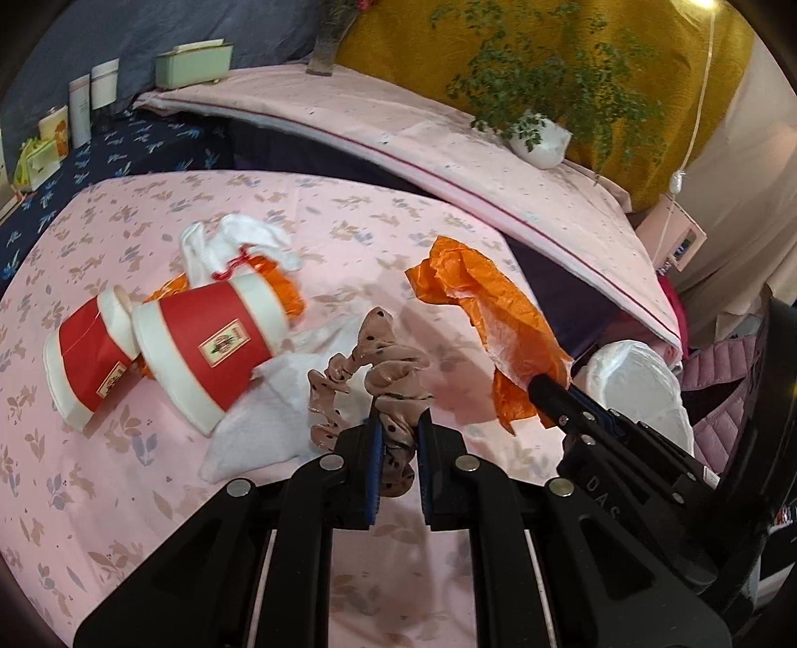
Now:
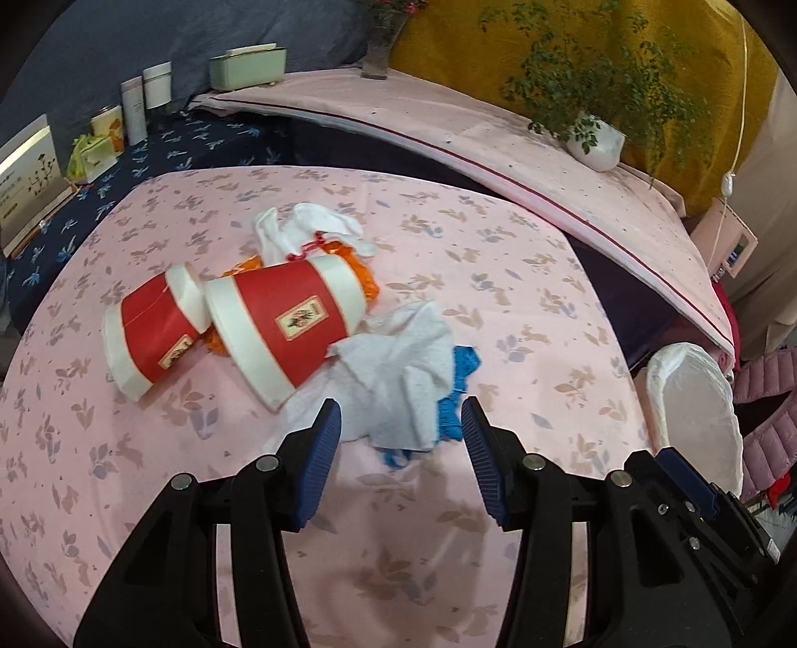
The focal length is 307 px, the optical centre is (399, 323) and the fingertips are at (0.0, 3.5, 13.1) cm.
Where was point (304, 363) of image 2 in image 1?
[230, 388]
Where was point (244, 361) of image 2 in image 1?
[173, 388]
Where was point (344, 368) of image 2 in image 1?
[271, 389]
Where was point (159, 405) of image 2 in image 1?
[102, 432]
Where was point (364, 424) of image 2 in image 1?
[293, 445]
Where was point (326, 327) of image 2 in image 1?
[248, 350]
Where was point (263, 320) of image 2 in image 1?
[187, 347]
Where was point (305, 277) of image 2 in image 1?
[225, 300]
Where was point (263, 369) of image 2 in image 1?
[191, 395]
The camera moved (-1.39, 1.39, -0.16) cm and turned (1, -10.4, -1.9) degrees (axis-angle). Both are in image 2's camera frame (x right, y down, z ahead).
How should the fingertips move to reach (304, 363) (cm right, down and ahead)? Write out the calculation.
Same point in image 1: (230, 388)
Lens distortion: too large to triangulate
Depth ≈ 17.5 cm
Right of the camera ≈ -5.6 cm
Down from the camera ≈ 2.4 cm
Offset = (right, down, depth) - fingertips = (-5.6, 2.4, 17.5) - (0.0, 3.5, 13.1) = (-5.6, -1.1, 4.4) cm
Would closing now pinch that exact spot? no
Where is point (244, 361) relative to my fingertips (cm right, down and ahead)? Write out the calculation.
Same point in image 1: (173, 388)
Lens distortion: too large to triangulate
Depth ≈ 14.7 cm
Right of the camera ≈ -8.2 cm
Down from the camera ≈ 2.0 cm
Offset = (right, down, depth) - fingertips = (-8.2, 2.0, 14.7) - (0.0, 3.5, 13.1) = (-8.2, -1.5, 1.6) cm
Would closing now pinch that exact spot? no
